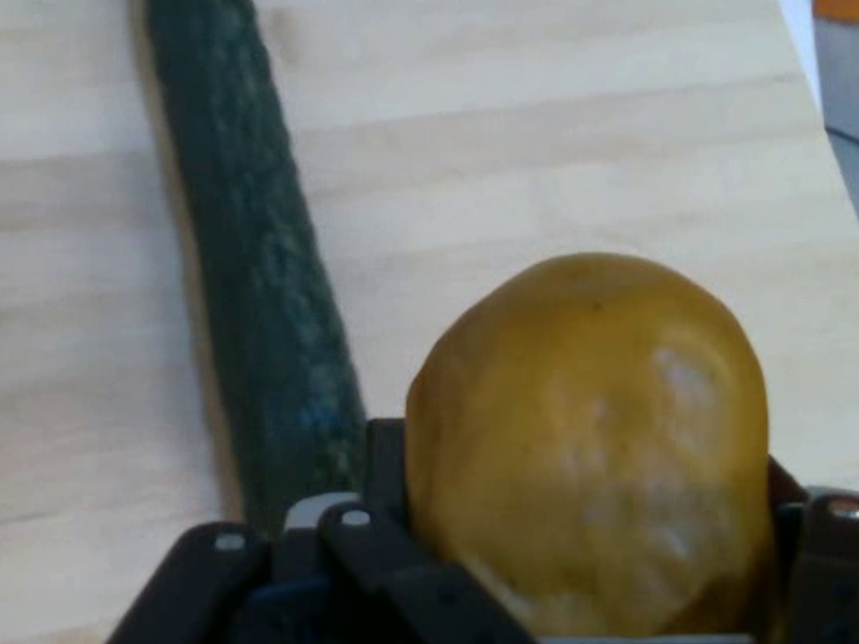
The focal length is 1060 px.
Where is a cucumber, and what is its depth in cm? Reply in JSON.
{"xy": [278, 345], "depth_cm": 29.4}
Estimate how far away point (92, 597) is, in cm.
29.7
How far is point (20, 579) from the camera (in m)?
0.296
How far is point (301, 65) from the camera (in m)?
0.364
